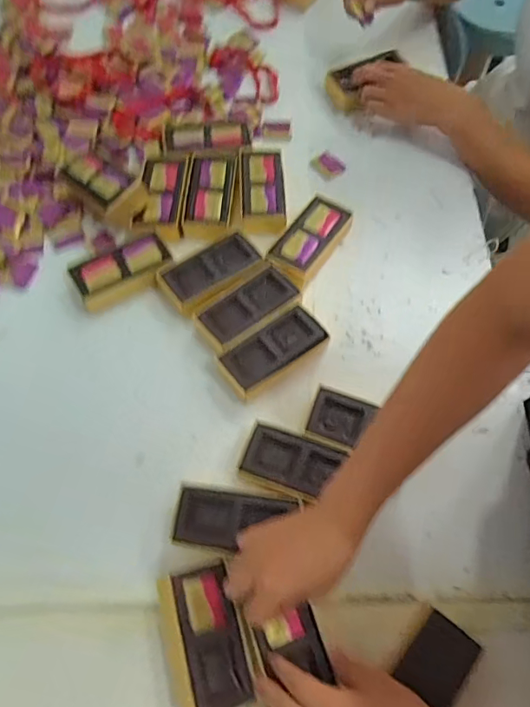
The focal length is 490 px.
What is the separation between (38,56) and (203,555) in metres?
0.75

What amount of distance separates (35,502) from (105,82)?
0.59m

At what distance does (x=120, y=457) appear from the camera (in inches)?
19.60

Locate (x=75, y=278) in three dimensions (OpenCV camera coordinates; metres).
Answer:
(-0.212, -0.083, 0.567)

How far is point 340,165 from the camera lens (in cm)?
67.6

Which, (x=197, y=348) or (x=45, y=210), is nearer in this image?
(x=197, y=348)

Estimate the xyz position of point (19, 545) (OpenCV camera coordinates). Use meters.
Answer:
(-0.226, 0.178, 0.456)

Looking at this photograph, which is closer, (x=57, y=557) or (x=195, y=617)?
(x=195, y=617)

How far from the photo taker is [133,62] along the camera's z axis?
746 mm

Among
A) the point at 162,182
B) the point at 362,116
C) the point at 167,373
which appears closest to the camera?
the point at 167,373

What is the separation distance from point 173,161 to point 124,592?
1.648ft

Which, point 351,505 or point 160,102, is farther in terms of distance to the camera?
point 160,102

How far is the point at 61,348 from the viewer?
54.2cm

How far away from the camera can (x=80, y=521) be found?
468mm

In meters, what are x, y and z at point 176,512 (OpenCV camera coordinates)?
(-0.081, 0.146, 0.449)

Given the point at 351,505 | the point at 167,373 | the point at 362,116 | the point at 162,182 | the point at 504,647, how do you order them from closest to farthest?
the point at 351,505, the point at 504,647, the point at 167,373, the point at 162,182, the point at 362,116

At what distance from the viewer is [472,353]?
0.33 m

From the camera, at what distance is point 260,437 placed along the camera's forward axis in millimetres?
478

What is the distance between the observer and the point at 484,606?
0.44 m

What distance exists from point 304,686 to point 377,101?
2.225 feet

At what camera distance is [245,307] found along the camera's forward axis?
54.7 centimetres

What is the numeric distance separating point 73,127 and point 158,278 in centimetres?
29.0

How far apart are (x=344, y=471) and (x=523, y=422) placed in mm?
247
